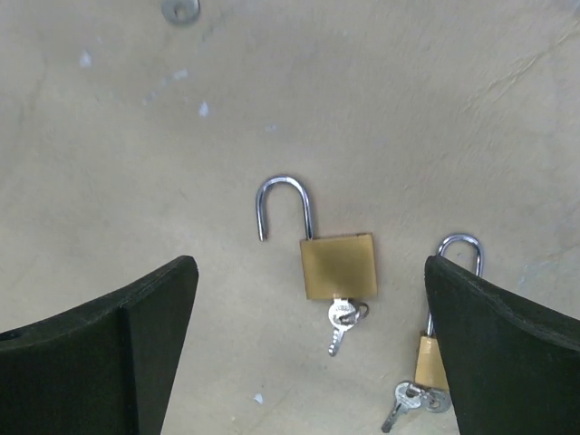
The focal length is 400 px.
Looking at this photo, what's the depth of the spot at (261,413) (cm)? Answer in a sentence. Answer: Looking through the camera, the spot at (261,413) is about 22.8 centimeters away.
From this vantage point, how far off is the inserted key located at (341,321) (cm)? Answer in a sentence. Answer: In this image, the depth of the inserted key located at (341,321) is roughly 21.1 centimeters.
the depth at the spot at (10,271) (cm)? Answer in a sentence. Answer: The distance from the camera to the spot at (10,271) is 24.7 centimeters.
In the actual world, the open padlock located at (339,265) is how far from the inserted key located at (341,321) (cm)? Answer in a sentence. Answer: From the open padlock located at (339,265) to the inserted key located at (341,321) it is 3.4 centimeters.
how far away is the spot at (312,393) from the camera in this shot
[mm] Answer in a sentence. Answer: The spot at (312,393) sits 221 millimeters from the camera.
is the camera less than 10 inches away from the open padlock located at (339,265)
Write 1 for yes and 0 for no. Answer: 1
